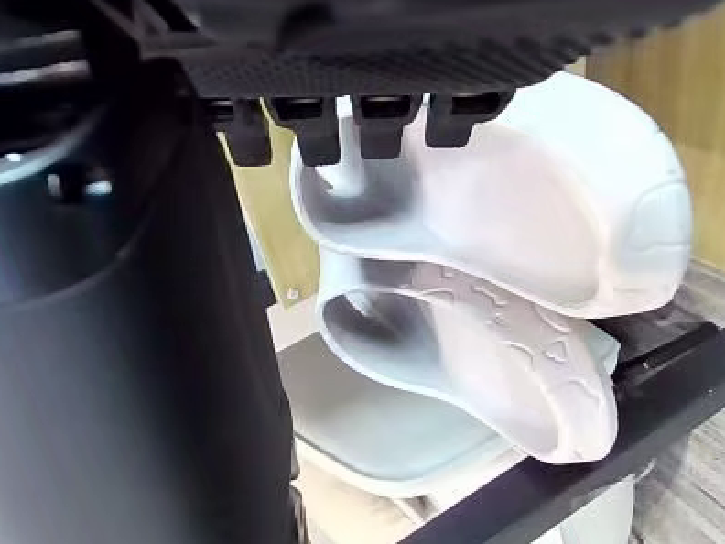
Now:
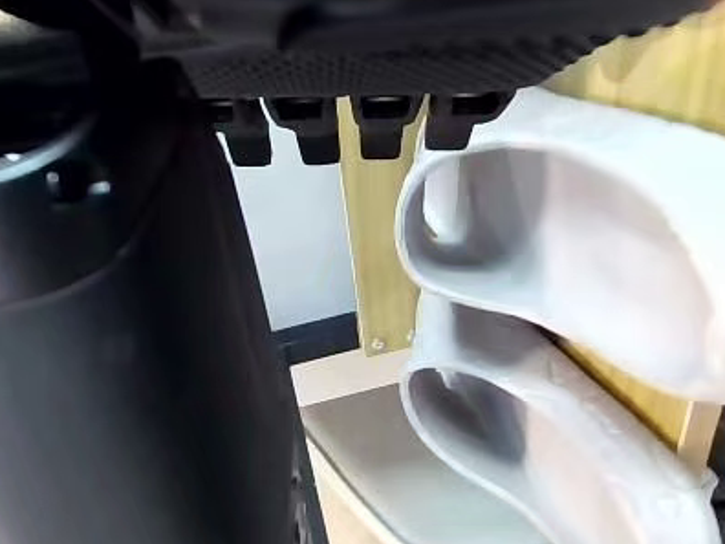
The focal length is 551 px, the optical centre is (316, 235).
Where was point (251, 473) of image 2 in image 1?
on the gripper
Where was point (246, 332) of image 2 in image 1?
on the gripper
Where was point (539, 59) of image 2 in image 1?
on the gripper
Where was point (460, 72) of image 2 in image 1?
on the gripper
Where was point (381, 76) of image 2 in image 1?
on the gripper
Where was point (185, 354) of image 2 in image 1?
on the gripper
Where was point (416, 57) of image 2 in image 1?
on the gripper
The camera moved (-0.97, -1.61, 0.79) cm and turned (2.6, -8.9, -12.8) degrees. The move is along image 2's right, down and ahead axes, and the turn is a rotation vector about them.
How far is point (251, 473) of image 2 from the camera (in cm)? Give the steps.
Match in image 1: it moves with the camera, so can't triangulate
Estimated depth ≈ 6.9 cm
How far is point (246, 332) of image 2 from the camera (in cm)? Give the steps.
Match in image 1: it moves with the camera, so can't triangulate
Estimated depth ≈ 7.0 cm
